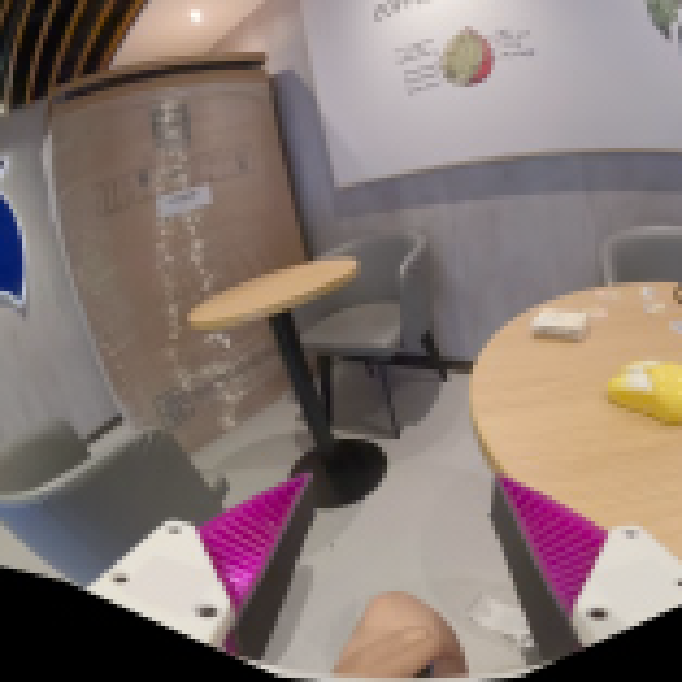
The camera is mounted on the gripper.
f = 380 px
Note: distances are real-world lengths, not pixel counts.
Query: Work out how far pixel column 249, row 536 is from pixel column 319, row 89.
Result: 2.04 m
Query: If I'm looking through this camera, how far away is pixel column 267, row 419?
Result: 2.11 m
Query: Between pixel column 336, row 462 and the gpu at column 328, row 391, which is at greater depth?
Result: gpu not found
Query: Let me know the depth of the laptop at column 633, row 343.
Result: no laptop visible
Query: What depth would a depth sensor at the camera report for the round wooden bench at column 610, row 449?
Result: 0.23 m
